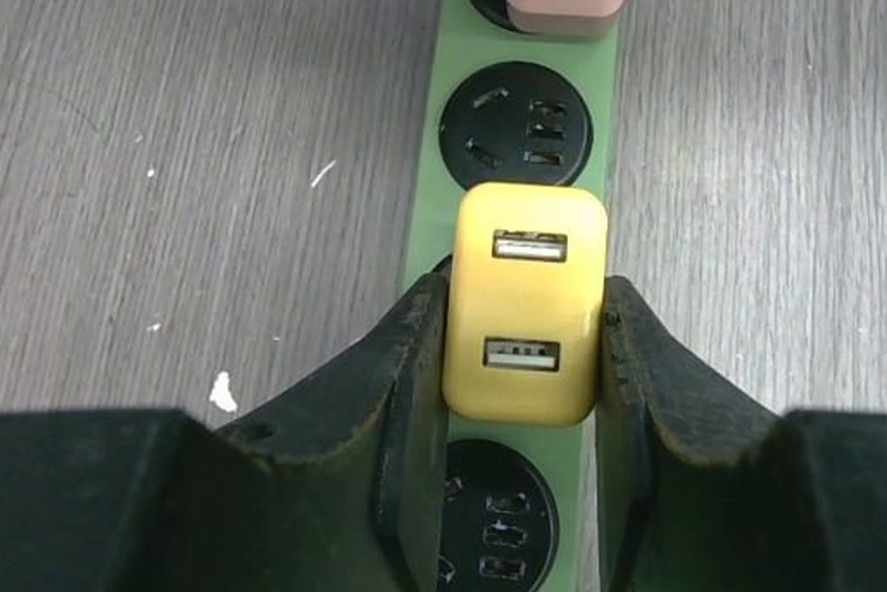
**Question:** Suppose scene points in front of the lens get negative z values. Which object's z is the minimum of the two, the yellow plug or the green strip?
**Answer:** The green strip

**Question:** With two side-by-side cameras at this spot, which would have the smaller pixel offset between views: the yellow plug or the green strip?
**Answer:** The green strip

